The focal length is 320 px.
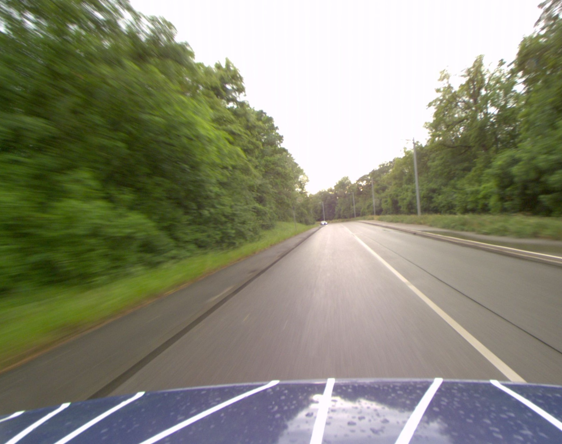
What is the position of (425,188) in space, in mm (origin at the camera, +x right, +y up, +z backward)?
(19015, 4369, -38788)

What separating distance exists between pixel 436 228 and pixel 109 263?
21.6 meters

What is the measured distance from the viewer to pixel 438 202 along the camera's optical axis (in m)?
34.3

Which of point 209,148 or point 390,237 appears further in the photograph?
point 390,237

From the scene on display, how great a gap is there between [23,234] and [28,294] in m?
1.56

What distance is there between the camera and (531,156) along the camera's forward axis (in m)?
14.9

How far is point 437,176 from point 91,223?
43.2m

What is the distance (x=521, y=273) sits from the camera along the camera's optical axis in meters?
7.14

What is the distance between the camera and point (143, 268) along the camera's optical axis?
10.9 meters

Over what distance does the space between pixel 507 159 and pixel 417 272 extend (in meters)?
13.9

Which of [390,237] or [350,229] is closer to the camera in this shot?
[390,237]

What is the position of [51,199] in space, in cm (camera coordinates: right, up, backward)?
(-565, 57, -913)

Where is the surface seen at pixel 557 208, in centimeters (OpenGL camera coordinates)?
(1355, 65, -1352)

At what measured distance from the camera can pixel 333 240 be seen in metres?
21.4

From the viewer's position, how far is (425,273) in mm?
8156

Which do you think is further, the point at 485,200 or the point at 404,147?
the point at 404,147

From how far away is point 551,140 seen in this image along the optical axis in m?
14.8

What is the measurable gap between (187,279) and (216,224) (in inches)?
330

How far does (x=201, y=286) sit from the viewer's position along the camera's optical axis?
8.41 m

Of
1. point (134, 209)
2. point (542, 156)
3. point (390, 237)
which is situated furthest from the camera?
point (390, 237)

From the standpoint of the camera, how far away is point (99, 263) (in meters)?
8.70

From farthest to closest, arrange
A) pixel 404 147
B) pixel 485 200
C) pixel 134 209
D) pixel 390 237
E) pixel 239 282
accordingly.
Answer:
pixel 404 147, pixel 485 200, pixel 390 237, pixel 134 209, pixel 239 282

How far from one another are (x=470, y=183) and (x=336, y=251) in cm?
1911
